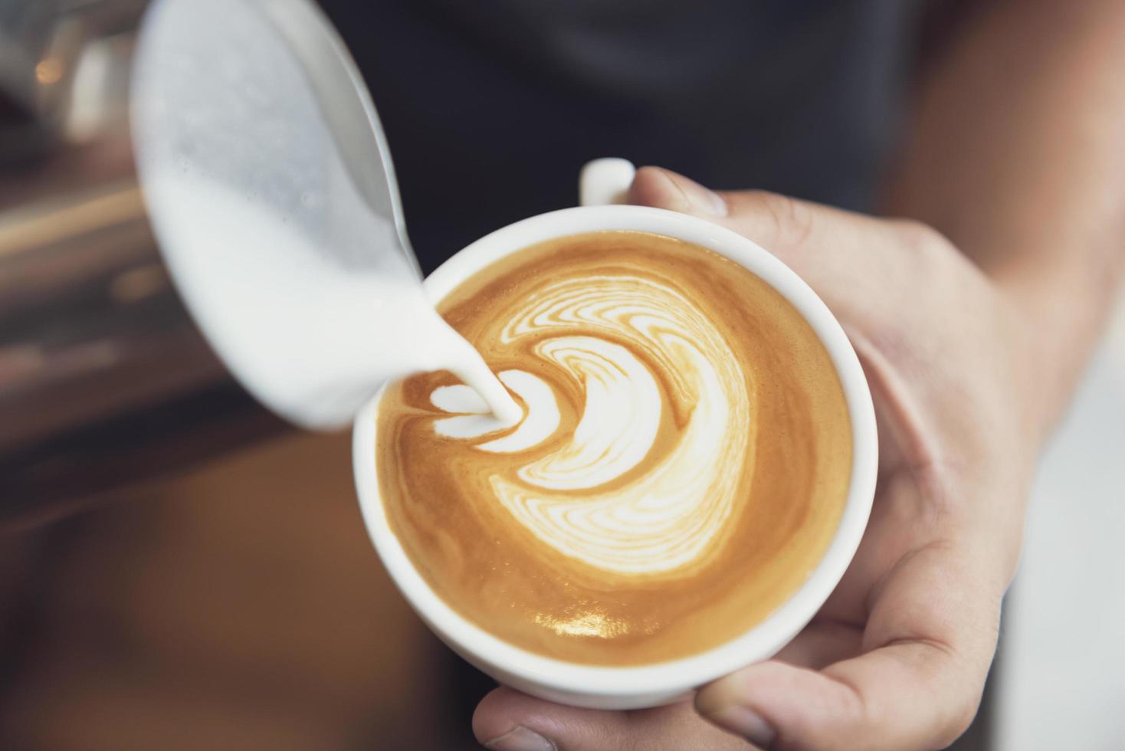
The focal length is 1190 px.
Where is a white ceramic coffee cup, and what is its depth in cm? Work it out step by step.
Position in the image: (664, 673)
Opposite edges: (574, 704), (700, 223)
Size in the image = √((700 − 574)² + (704 − 223)²) = 497 px
True size ≈ 9.8 cm
Depth = focal length × true size ÷ size in the image = 1190 × 9.8 ÷ 497 = 23.5 cm
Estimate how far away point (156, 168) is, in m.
0.210
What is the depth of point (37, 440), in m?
0.288
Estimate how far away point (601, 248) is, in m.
0.271
